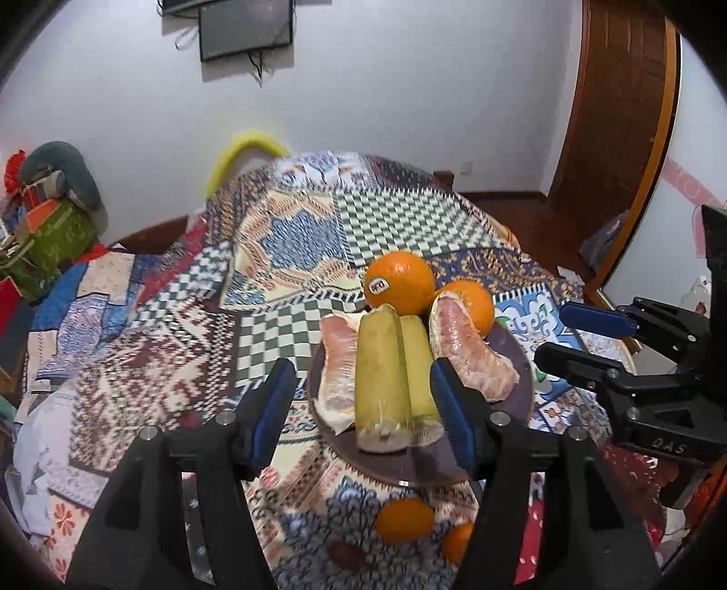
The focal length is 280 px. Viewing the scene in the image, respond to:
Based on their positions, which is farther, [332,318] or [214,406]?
[332,318]

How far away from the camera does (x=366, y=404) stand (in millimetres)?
164

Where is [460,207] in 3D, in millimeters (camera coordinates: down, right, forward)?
(-178, 199, 538)

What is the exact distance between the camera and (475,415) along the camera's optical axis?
0.249ft

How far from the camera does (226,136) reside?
102.3 centimetres

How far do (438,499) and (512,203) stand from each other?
215.0 centimetres

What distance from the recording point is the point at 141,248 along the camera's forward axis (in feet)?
2.119

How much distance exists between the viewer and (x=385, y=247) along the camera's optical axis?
1.315ft

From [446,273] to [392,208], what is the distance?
7.30 inches

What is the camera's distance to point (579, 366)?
0.109 meters

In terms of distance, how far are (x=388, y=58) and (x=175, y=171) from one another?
1.149 metres

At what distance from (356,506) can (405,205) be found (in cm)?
46.5

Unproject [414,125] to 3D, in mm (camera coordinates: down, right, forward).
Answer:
(-888, 264, 1282)

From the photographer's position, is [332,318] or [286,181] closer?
[332,318]

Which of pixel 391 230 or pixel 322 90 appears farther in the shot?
pixel 322 90

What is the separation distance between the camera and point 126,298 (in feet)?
1.808

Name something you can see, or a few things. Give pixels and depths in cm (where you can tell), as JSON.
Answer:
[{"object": "cloth", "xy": [296, 236], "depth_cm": 40.0}, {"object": "wooden door", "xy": [614, 113]}, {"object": "dark brown plate", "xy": [518, 385], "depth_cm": 20.5}]

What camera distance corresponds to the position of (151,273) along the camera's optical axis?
1.390ft
